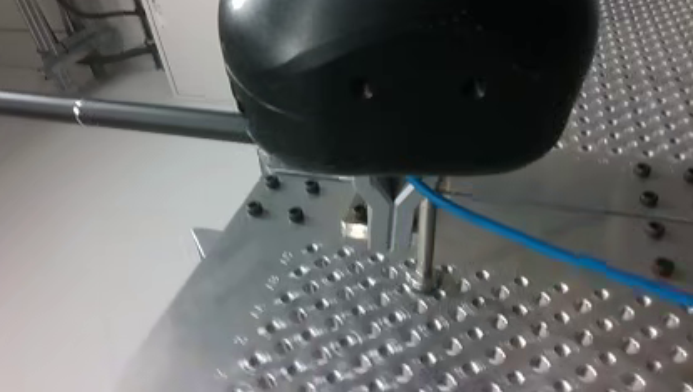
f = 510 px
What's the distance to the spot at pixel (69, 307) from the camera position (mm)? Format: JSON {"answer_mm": 1205}
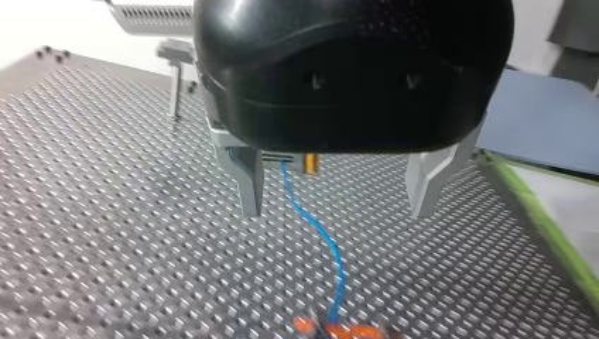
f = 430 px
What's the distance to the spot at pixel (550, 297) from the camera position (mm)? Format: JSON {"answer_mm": 498}
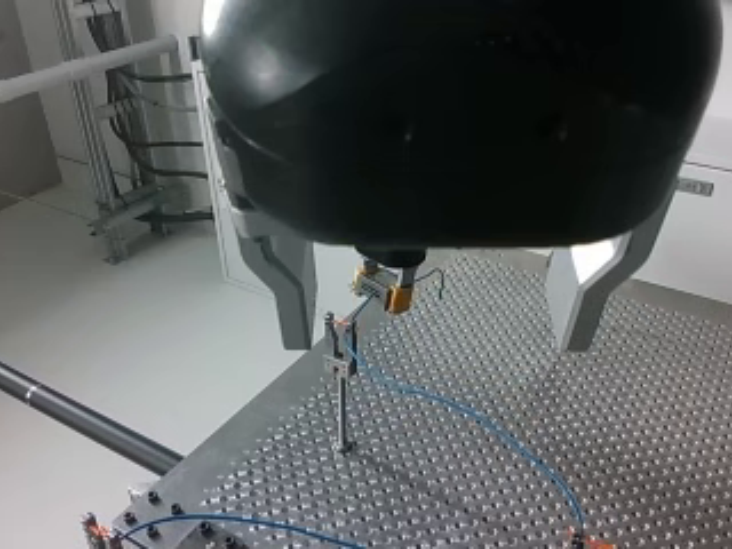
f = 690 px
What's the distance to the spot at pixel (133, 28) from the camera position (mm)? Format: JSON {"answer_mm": 2272}
